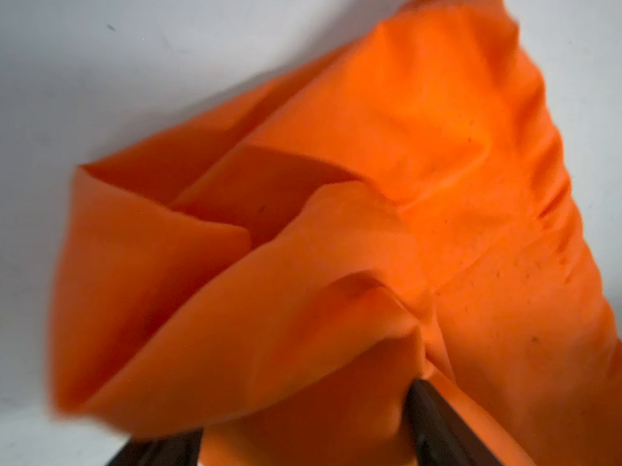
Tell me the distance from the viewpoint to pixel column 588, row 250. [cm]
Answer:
Somewhere near 18.4 cm.
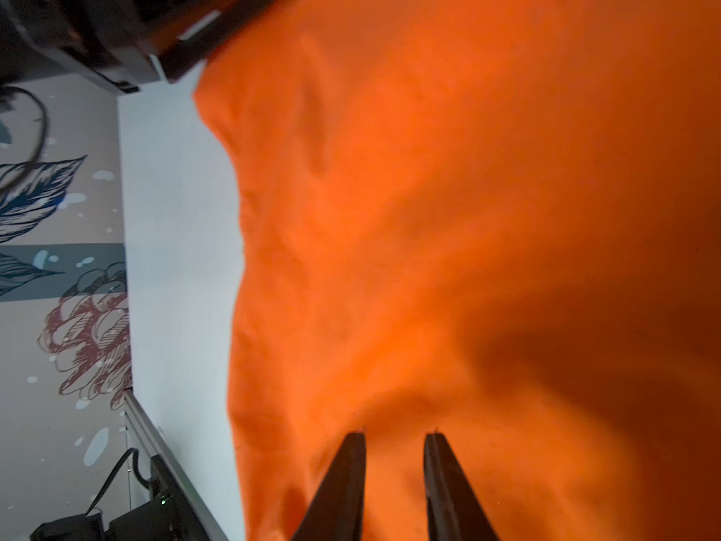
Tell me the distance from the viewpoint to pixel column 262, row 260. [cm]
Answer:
Somewhere near 19.6 cm.
